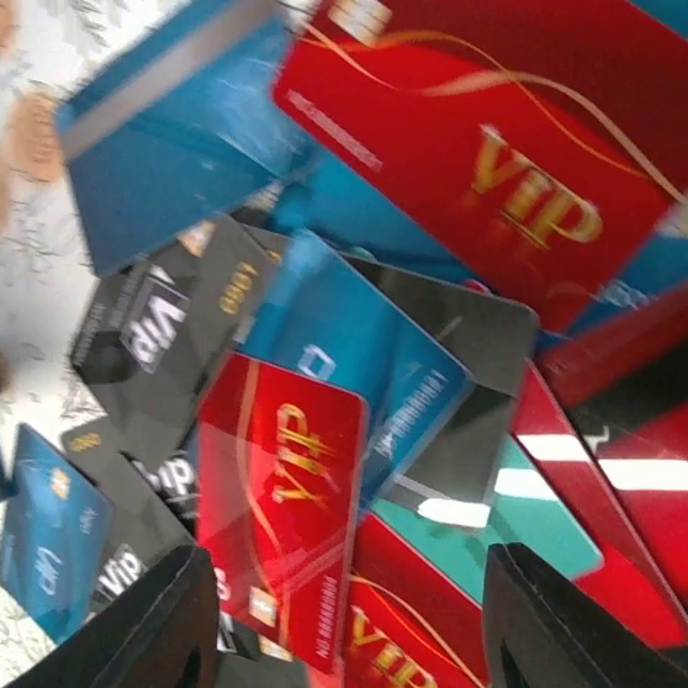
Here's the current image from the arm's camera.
For the red VIP card at x=280, y=429 and the blue card at x=57, y=516, which is farther from the gripper's fingertips?
the blue card

Measured from the camera, is the teal VIP card at x=534, y=521 closer or farther than the blue card at x=57, y=516?
closer

Someone wants to drag the teal VIP card at x=534, y=521 to the blue card at x=57, y=516. Do they drag it right or left in the picture?
left

